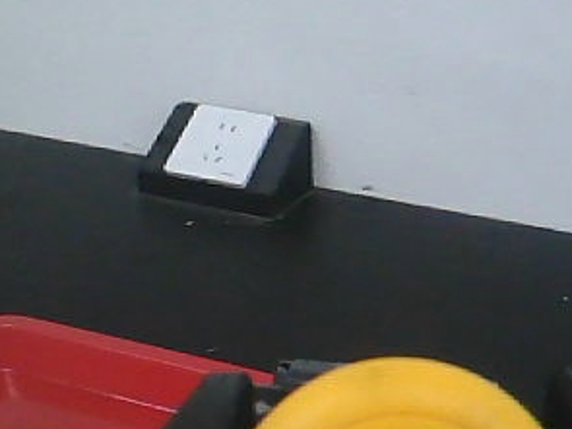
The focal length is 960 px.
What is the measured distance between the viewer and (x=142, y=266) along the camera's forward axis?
819 mm

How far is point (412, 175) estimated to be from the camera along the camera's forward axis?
0.926 meters

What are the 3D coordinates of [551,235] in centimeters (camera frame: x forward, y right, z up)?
(86.5, 24.4, -2.0)

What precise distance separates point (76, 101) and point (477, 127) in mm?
446

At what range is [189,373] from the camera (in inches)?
24.40

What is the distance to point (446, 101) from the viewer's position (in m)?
0.881

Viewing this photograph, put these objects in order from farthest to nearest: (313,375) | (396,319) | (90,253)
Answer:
1. (90,253)
2. (396,319)
3. (313,375)

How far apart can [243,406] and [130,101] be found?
3.122ft

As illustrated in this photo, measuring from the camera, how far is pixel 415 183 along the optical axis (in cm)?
92.7

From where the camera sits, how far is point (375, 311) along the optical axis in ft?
2.450

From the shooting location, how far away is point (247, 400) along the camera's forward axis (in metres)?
0.110

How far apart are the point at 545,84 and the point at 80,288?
431 millimetres

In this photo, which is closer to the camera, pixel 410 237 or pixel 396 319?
pixel 396 319

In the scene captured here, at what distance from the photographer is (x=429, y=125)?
897mm

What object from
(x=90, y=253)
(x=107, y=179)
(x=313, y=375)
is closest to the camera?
(x=313, y=375)

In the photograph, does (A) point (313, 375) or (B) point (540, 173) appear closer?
(A) point (313, 375)

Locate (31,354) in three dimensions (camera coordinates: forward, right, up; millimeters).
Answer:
(668, -167, -93)

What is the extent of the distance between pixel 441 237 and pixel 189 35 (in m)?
0.329

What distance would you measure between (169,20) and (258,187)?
20.6 cm

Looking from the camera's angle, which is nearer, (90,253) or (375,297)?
(375,297)

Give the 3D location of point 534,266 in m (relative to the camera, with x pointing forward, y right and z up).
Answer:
(0.810, 0.213, -0.046)

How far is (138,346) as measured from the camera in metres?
0.646

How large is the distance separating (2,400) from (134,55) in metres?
0.464
